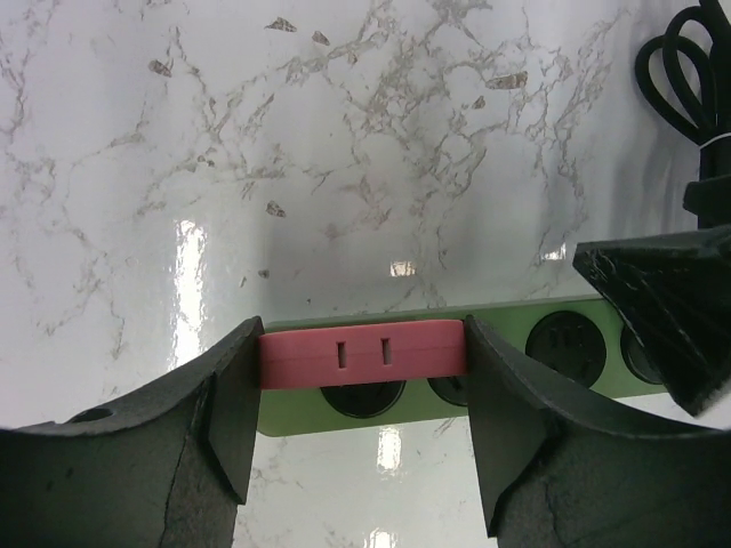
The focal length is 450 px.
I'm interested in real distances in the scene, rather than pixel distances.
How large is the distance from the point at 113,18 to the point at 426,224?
0.182 metres

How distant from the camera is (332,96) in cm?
23.1

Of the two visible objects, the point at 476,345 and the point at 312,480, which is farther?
the point at 312,480

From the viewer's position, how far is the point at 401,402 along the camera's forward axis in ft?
0.624

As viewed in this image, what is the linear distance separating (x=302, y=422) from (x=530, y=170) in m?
0.187

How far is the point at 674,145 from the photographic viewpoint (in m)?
0.279

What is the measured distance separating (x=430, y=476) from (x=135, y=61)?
273 mm

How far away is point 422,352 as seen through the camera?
132 mm

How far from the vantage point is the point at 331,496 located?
0.256m

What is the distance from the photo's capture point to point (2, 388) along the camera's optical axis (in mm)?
214

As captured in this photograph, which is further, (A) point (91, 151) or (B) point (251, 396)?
(A) point (91, 151)

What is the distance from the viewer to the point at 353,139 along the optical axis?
236mm

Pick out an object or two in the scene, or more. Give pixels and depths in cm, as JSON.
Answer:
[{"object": "power strip", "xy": [548, 341], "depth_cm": 19.1}]

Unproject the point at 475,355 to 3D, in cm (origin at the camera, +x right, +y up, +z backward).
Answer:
(2.9, -2.3, -12.7)

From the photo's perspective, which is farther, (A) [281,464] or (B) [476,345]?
(A) [281,464]

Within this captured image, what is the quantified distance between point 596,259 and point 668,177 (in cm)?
14.4

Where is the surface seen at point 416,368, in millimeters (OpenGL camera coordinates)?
(13, -27, -132)

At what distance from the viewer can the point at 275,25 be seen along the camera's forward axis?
0.727ft
